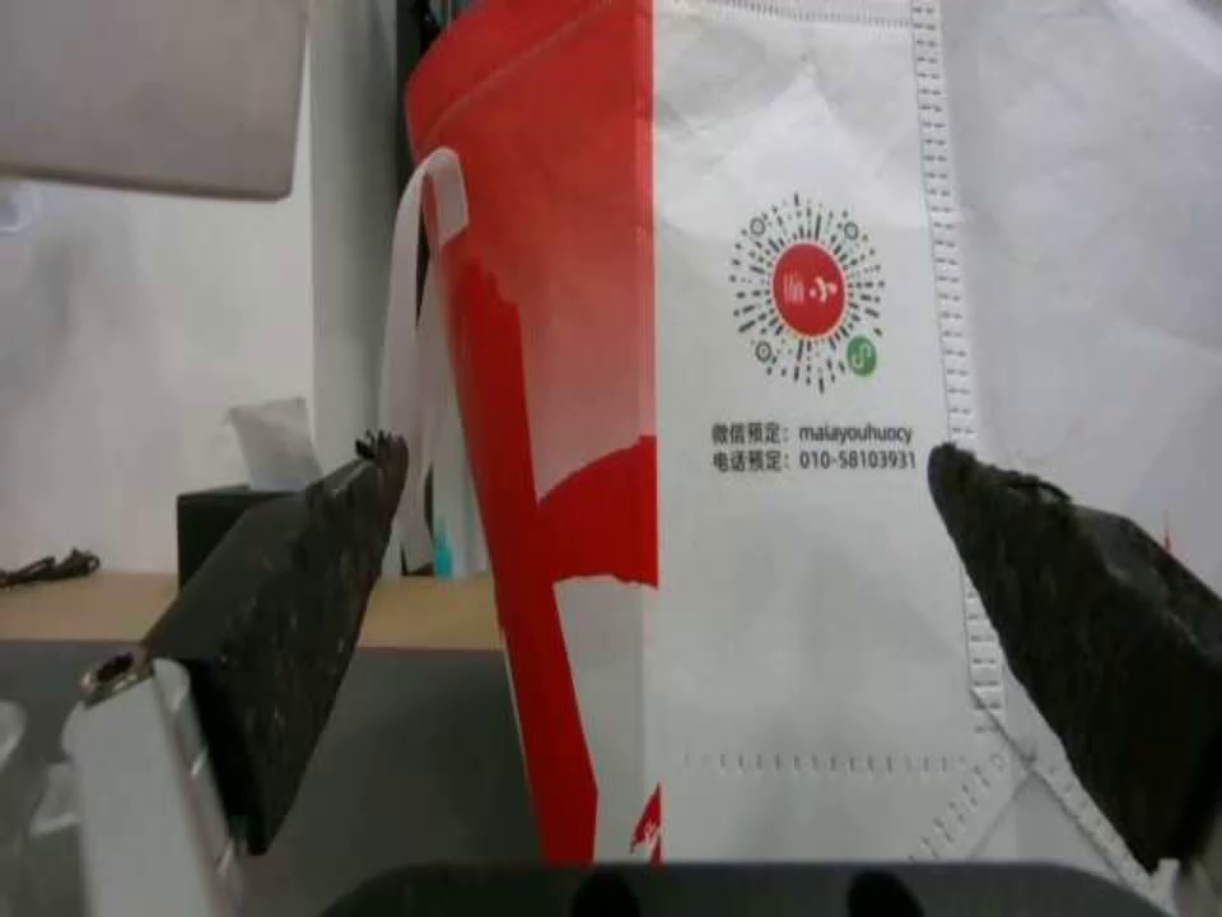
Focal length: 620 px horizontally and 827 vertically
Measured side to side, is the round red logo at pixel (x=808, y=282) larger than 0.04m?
No.
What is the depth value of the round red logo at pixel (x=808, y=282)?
Around 18.7cm.
